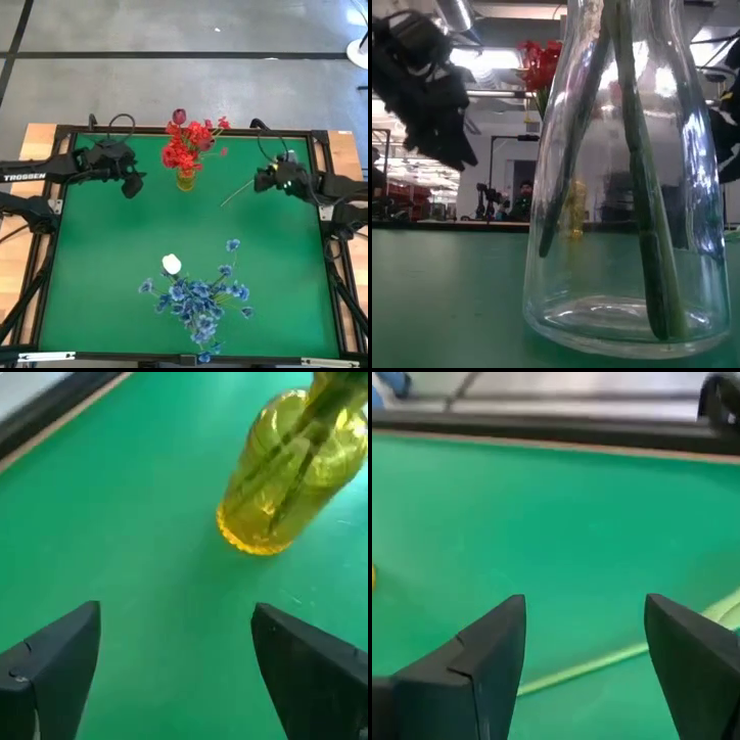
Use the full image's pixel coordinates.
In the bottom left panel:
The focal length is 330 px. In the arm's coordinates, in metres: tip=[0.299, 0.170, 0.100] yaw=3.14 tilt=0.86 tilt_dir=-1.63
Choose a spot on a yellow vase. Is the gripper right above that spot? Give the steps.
Yellow vase: pixel (292, 469)
Spot straight below the gripper: (146, 679)
Gap right in the image ~ 0.074 m
Gap up in the image ~ 0.092 m
Image right, in the arm's axes = (cos(yaw), sin(yaw)) = (cos(3.14), sin(3.14)) = (-1.000, 0.002)
Image up, in the arm's axes = (-sin(yaw), cos(yaw)) = (-0.002, -1.000)
Move = gap right * image right + gap up * image up = 0.074 * (-1.000, 0.002) + 0.092 * (-0.002, -1.000) = (-0.074, -0.092) m
Target = tip + move = (0.299, 0.170) + (-0.074, -0.092) = (0.225, 0.078) m
Length of the move = sqrt((-0.074)**2 + (-0.092)**2) = 0.118 m
Lined up (within 0.02 m)? 0.118 >= 0.02, so no
